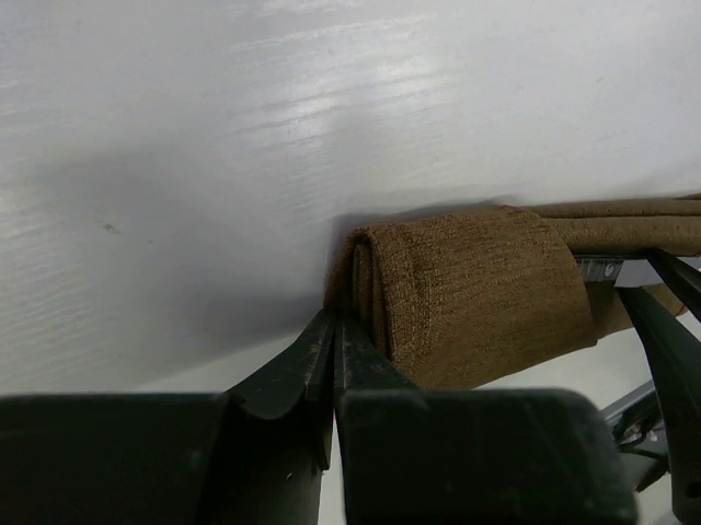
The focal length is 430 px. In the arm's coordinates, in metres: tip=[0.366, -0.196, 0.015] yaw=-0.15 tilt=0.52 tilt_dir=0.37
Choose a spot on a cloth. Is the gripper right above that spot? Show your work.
Cloth: at (471, 298)
Spot straight below the gripper: (334, 311)
Error right in the picture ≈ 0.040 m
Error up in the picture ≈ 0.008 m
Picture right, in the arm's axes = (cos(yaw), sin(yaw)) = (cos(-0.15), sin(-0.15)) = (0.989, -0.149)
Picture up, in the arm's axes = (-sin(yaw), cos(yaw)) = (0.149, 0.989)
Move = error right × picture right + error up × picture up = 0.040 × (0.989, -0.149) + 0.008 × (0.149, 0.989) = (0.041, 0.002) m
New position = tip + move = (0.366, -0.196) + (0.041, 0.002) = (0.407, -0.194) m
Length of the move = √(0.041² + 0.002²) = 0.041 m
Lined up (within 0.02 m)? 0.041 ≥ 0.02, so no
